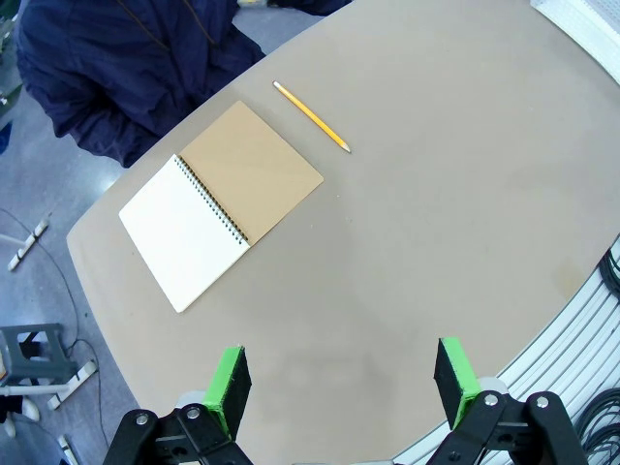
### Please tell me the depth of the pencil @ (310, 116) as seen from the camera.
approximately 49.4 cm

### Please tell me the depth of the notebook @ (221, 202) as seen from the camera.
approximately 49.3 cm

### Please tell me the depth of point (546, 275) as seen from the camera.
approximately 38.3 cm

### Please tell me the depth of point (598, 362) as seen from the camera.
approximately 44.5 cm

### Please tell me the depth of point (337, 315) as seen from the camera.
approximately 42.8 cm

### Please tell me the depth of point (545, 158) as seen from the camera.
approximately 41.5 cm

